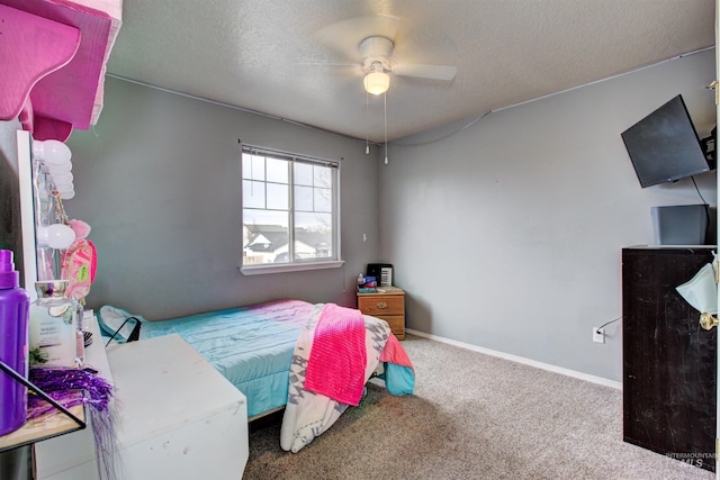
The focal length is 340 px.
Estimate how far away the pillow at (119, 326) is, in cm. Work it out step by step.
Edge pixels: (97, 317), (142, 332)
True span: about 31.2 cm
Apparent span = sqrt((142 - 97)^2 + (332 - 317)^2) = 47 px
Distance = focal length * true span / apparent span = 340 * 31.2 / 47 = 225.7 cm
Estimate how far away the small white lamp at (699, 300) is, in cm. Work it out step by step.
Edge pixels: (707, 263), (707, 330)
True span: about 33.1 cm
Apparent span = 330 - 263 = 67 px
Distance = focal length * true span / apparent span = 340 * 33.1 / 67 = 168.0 cm
